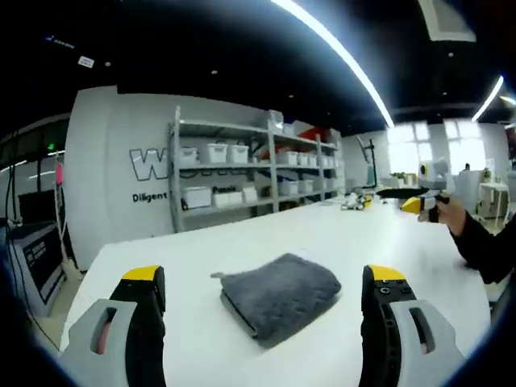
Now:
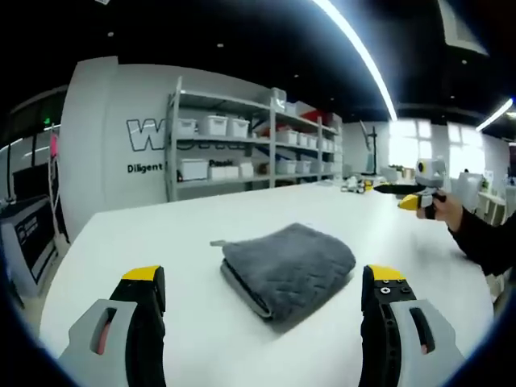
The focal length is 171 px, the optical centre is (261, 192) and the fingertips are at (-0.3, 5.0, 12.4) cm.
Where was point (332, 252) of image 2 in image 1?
[316, 279]
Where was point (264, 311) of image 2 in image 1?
[253, 331]
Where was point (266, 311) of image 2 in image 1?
[254, 331]
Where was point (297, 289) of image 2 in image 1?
[279, 313]
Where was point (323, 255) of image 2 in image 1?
[307, 283]
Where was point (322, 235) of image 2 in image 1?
[309, 263]
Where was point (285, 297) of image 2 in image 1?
[267, 320]
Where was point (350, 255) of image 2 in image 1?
[334, 281]
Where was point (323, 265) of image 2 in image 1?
[306, 292]
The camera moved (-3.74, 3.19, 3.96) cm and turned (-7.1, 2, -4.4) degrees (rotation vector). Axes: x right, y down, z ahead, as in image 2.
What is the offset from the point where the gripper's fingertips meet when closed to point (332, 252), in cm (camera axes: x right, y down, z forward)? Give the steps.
Match in image 1: (316, 279)
Lens distortion: noticeable, but triangulation still works here
With the camera's turn undone = (316, 279) rotated by (7.1, -2, 4.4) degrees = (301, 257)
Shift in x = 301 - 332 = -31 px
Pixels from centre = 301 - 261 = 40 px
Depth = (focal length * move right - pixels from centre * move ahead) / shift = (171 * (-3.74) - 40 * 3.96) / (-31) = (-639.54 - 158.4) / (-31) = -797.94 / (-31) = 25.7 cm
Right of the camera ~ 12.0 cm
Down from the camera ~ 10.0 cm
From the fingertips = (right, down, depth) - fingertips = (12.0, 10.0, 25.7) - (-0.3, 5.0, 12.4) = (12.3, 5.0, 13.3) cm
Between the fingers? no
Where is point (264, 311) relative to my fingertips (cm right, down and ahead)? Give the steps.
Match in image 1: (253, 331)
Lens distortion: too large to triangulate
Depth ~ 17.4 cm
Right of the camera ~ 0.3 cm
Down from the camera ~ 14.6 cm
From the fingertips = (right, down, depth) - fingertips = (0.3, 14.6, 17.4) - (-0.3, 5.0, 12.4) = (0.6, 9.6, 5.0) cm
Between the fingers? no
